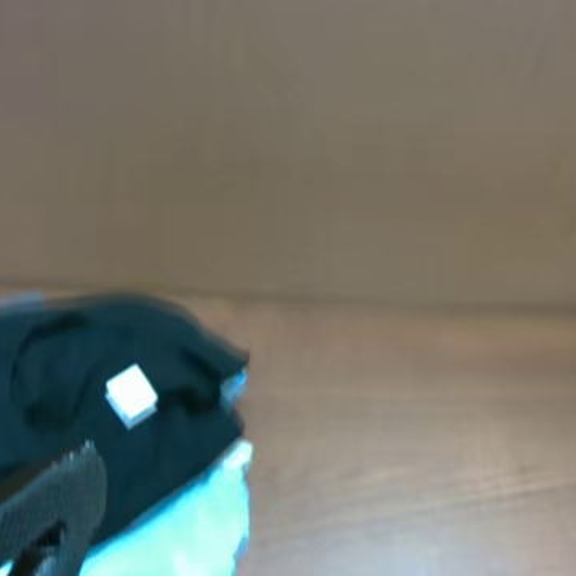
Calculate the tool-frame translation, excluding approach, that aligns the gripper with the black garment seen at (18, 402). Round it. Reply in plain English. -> To center the black garment seen at (18, 402) on the tool axis, the gripper moves 23 cm left and 15 cm down.
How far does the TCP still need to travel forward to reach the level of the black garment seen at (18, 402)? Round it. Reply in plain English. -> The gripper's remaining advance to be level with the black garment seen at (18, 402) is 21 cm.
